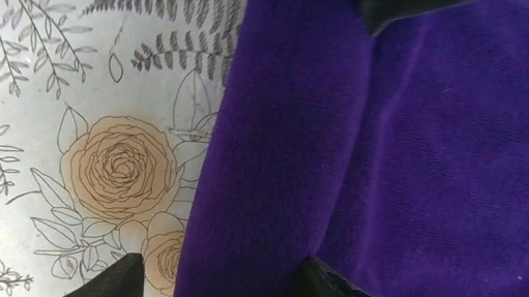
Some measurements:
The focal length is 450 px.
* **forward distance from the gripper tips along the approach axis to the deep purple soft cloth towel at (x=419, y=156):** 5.0 cm
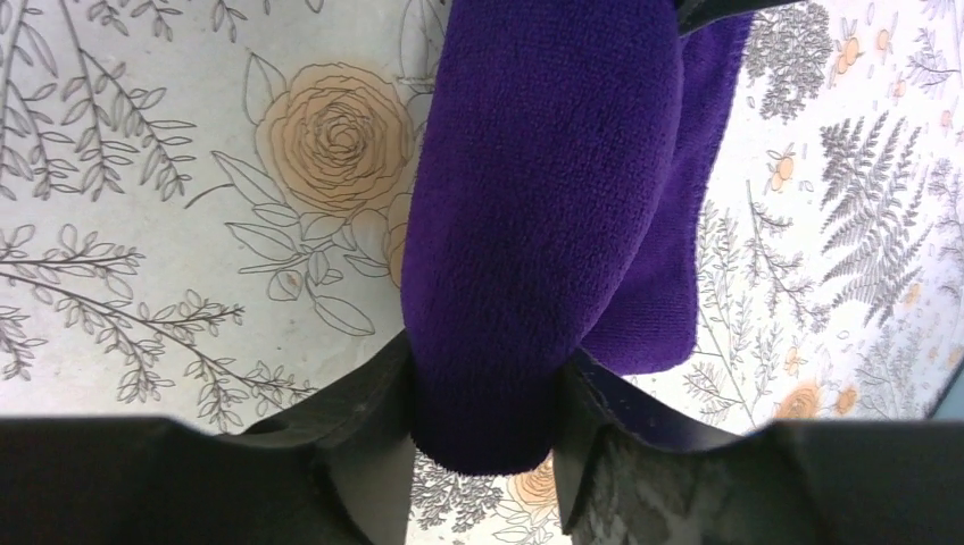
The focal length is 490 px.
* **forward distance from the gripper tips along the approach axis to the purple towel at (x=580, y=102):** 1.0 cm
